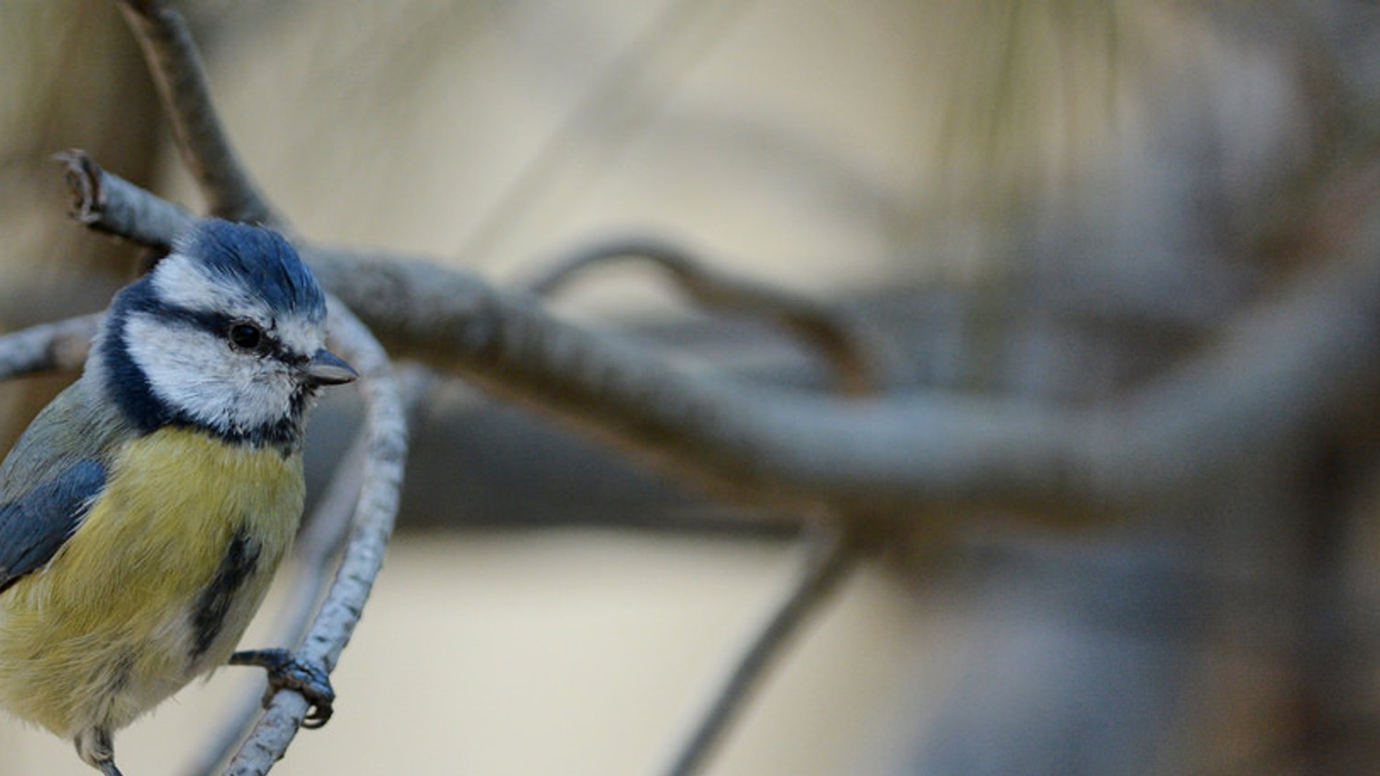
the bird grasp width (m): 0.05
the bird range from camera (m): 0.33
